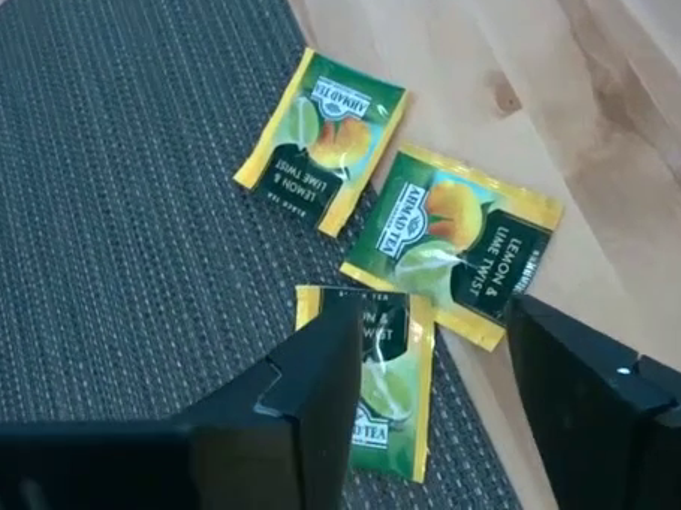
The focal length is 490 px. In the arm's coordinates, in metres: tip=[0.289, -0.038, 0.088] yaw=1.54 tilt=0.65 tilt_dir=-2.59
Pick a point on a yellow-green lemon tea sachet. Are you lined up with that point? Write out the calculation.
Yellow-green lemon tea sachet: pixel (455, 234)
Going straight down, the gripper lands at: (515, 322)
Error right in the image ≈ -0.023 m
Error up in the image ≈ 0.037 m
Image right, in the arm's axes = (cos(yaw), sin(yaw)) = (cos(1.54), sin(1.54)) = (0.031, 1.000)
Image up, in the arm's axes = (-sin(yaw), cos(yaw)) = (-1.000, 0.031)
Move = error right × image right + error up × image up = -0.023 × (0.031, 1.000) + 0.037 × (-1.000, 0.031) = (-0.038, -0.022) m
New position = tip + move = (0.289, -0.038) + (-0.038, -0.022) = (0.251, -0.060) m
Length of the move = √((-0.038)² + (-0.022)²) = 0.044 m
Lined up (within 0.02 m)? 0.044 ≥ 0.02, so no
